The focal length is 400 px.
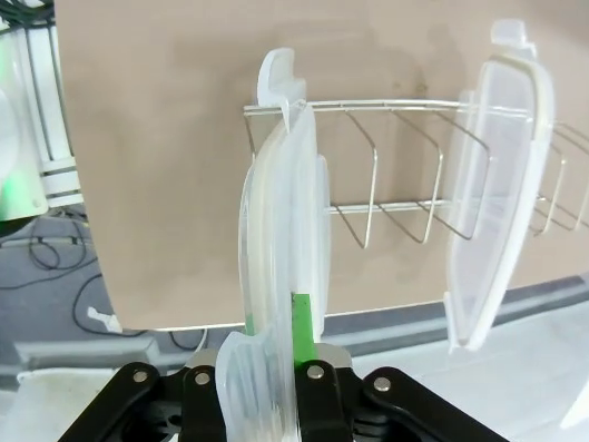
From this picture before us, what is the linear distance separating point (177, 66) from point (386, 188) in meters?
0.201

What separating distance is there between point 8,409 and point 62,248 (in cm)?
78.4

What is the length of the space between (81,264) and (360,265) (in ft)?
4.023

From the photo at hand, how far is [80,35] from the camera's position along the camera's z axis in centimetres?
25.3

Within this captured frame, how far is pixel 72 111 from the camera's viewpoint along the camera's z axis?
0.278 meters

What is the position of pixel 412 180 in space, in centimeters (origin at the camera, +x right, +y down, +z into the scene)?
(10.5, -3.6, 34.8)

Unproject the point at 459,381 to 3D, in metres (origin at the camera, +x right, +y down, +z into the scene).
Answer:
(0.679, 0.645, 1.468)

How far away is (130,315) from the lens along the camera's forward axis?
0.369 m

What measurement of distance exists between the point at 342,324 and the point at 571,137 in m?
1.276

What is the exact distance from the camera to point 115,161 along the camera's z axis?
30.1 cm

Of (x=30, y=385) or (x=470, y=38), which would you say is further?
(x=30, y=385)

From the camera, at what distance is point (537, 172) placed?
0.174 meters

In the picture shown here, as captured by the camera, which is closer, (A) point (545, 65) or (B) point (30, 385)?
(A) point (545, 65)

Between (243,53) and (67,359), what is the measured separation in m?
1.625

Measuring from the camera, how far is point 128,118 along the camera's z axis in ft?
0.946

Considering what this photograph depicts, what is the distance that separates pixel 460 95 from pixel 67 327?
1587 mm

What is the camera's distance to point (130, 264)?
1.128 ft

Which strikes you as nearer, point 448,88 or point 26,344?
point 448,88

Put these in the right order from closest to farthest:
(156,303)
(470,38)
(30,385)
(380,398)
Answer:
(380,398)
(470,38)
(156,303)
(30,385)

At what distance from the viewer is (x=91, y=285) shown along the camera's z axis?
1.331 m

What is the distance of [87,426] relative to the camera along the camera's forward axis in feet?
0.263

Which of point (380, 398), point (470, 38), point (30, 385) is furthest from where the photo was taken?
point (30, 385)

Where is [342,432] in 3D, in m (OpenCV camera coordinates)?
(0.011, 0.046, 0.080)
